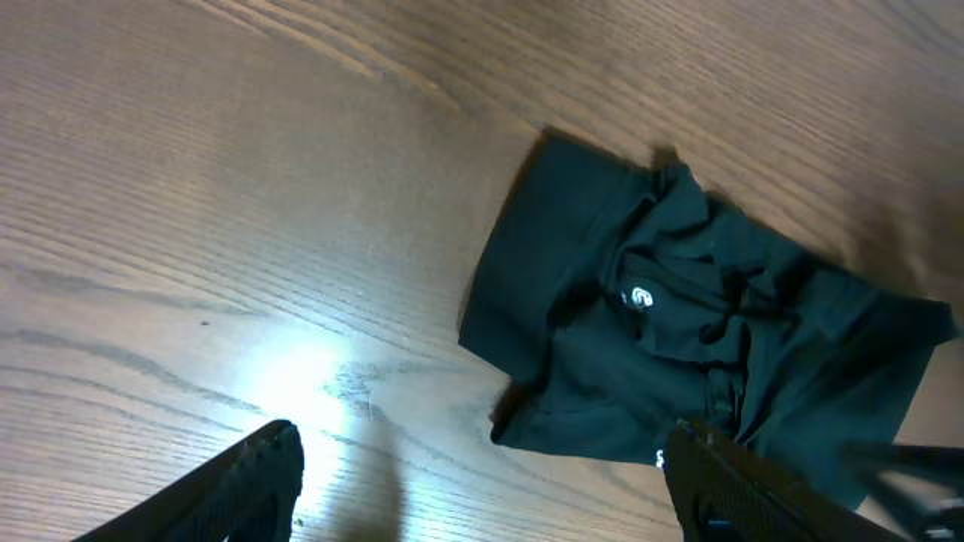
the black fabric at (771,348) left/right of gripper ... Right
the black fabric at (771,348) offset from fingertips along pointing direction ... 25.2cm
